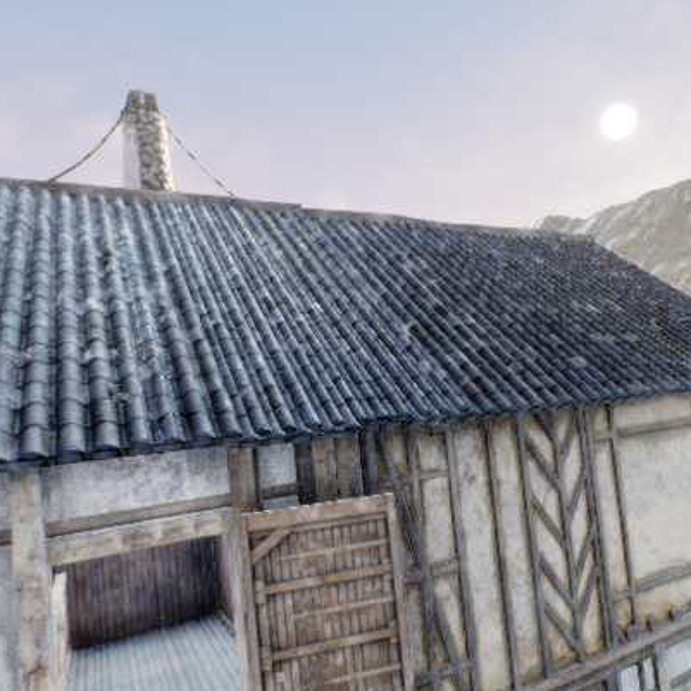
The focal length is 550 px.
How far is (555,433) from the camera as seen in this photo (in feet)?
18.5

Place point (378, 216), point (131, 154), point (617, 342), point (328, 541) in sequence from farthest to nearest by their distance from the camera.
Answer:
point (131, 154)
point (378, 216)
point (617, 342)
point (328, 541)

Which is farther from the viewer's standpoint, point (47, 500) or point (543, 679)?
point (543, 679)

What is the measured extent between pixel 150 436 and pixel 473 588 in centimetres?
327

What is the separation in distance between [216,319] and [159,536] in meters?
1.85

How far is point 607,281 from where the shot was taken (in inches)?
332

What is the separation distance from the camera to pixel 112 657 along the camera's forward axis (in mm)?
7770

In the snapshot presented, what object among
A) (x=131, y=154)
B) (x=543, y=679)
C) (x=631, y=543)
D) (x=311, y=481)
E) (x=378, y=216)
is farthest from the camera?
(x=131, y=154)

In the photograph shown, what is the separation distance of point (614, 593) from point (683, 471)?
1.89m

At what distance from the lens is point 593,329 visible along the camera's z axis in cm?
651

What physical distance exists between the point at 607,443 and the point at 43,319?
562cm

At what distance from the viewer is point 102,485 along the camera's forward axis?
157 inches

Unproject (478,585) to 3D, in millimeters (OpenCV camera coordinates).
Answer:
(1272, 2296, 5009)

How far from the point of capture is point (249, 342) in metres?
4.74

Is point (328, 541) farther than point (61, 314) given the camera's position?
No

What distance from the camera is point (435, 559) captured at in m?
4.88

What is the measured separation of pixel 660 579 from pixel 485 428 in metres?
3.08

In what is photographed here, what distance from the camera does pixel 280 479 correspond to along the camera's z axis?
14.6 feet

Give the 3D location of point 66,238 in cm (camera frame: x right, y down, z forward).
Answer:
(-268, -101, 580)

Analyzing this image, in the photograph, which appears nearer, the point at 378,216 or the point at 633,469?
the point at 633,469

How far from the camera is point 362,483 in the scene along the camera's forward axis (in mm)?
4709

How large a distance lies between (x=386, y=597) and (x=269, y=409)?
176cm

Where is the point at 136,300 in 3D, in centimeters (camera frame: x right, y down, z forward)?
(-177, -36, 505)
